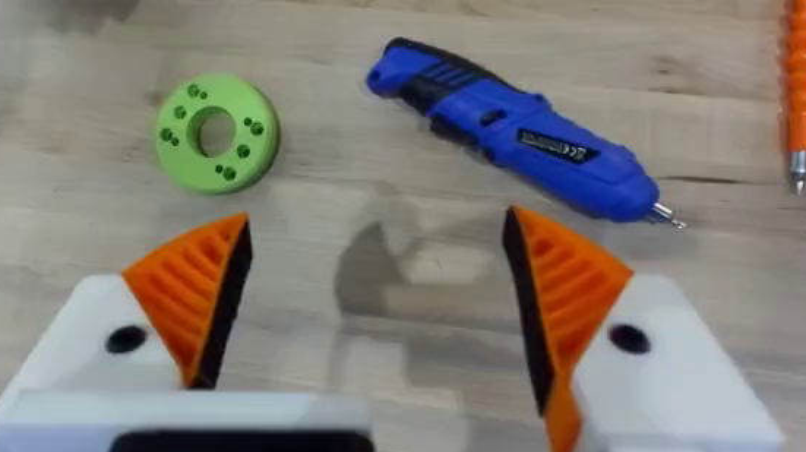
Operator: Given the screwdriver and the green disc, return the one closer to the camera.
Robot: screwdriver
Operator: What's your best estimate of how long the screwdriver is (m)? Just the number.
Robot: 0.226
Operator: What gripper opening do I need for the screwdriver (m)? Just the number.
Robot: 0.050
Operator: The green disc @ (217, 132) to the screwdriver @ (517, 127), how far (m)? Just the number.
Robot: 0.219
